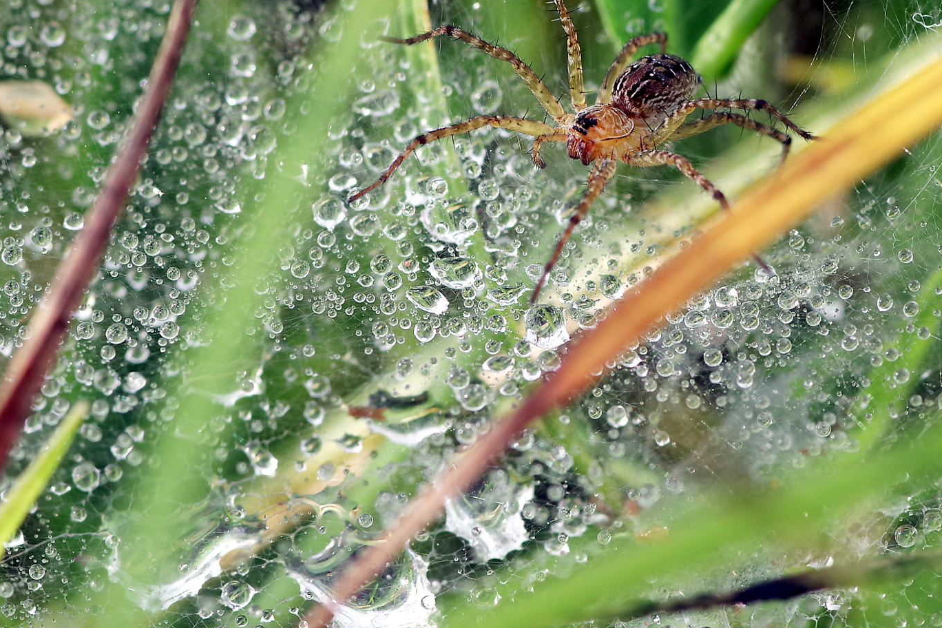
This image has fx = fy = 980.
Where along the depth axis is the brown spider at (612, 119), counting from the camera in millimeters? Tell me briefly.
67 millimeters or so.

